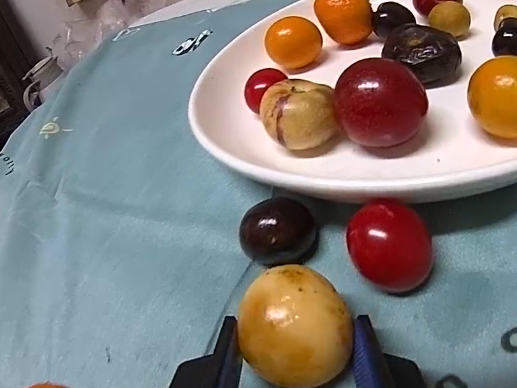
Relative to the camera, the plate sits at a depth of 16.1 centimetres.
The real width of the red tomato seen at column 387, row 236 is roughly 2.7 centimetres.
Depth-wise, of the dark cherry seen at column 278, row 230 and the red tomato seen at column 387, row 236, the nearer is the red tomato.
